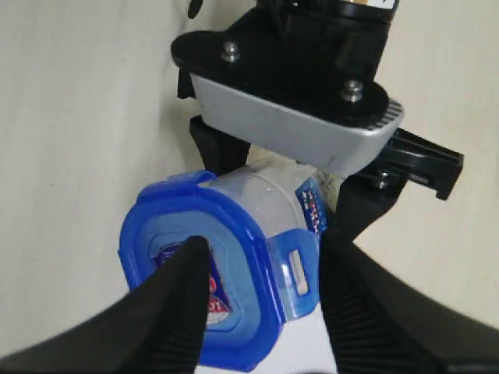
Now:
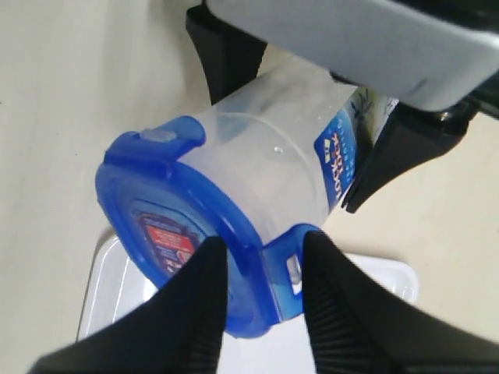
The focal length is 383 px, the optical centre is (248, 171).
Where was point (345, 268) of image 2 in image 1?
on the gripper
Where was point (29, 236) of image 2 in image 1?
[63, 286]
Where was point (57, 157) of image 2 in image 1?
[89, 217]
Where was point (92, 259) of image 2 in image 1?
hidden
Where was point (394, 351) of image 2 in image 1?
on the gripper
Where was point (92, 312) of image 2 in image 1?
hidden
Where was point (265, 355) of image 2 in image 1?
out of view
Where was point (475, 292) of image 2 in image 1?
hidden
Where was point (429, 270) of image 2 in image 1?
hidden
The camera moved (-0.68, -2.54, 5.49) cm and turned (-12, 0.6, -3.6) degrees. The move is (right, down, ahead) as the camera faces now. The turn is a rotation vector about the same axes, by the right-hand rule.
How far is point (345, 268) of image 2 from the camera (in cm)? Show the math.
Match in image 1: it moves with the camera, so can't triangulate
Estimated depth ≈ 9.0 cm
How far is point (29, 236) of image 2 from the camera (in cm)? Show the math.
Match in image 1: (63, 286)
Lens distortion: small
Corrected for the turn = (63, 286) rotated by (12, -0.6, 3.6) degrees = (61, 192)
Disparity in y = 192 - 236 = -44 px
Pixels from centre = 192 - 171 = 21 px
Depth = (focal length × move down - pixels from centre × move ahead) / disparity = (383 × (-2.54) - 21 × 5.49) / (-44) = (-972.82 - 115.29) / (-44) = -1088.11 / (-44) = 24.7 cm
